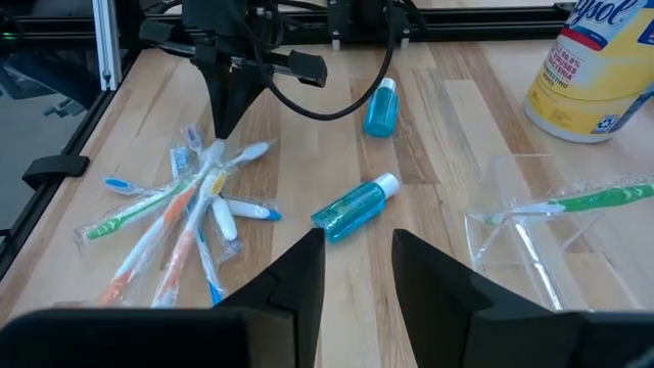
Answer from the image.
What's the forward offset of the white cap at column 386, row 180 from the fingertips along the tool axis in centimetres? Just the number.
21.0
How far to the left or right of where the gripper is pointing is the white cap at column 386, row 180 in centimetres? Just the number. Positive means right.
4.8
Based on this wrist cam shot, is the toothbrush at column 618, row 195 left of where the TCP is now?
No.
How far forward until the jaws are level with the toothbrush at column 618, row 195 in centimetres? Just the number.
10.4
